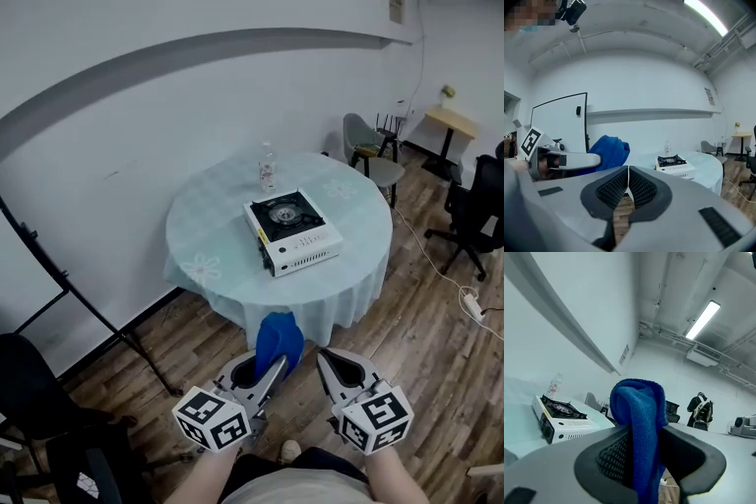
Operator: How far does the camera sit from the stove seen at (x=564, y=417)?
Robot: 1.6 feet
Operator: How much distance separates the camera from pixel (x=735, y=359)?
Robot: 9.1 feet
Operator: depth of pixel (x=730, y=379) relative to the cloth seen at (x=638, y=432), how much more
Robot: 9.7 feet
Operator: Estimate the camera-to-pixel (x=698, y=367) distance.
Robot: 10.7 feet
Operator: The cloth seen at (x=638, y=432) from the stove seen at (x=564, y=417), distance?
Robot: 1.7 feet
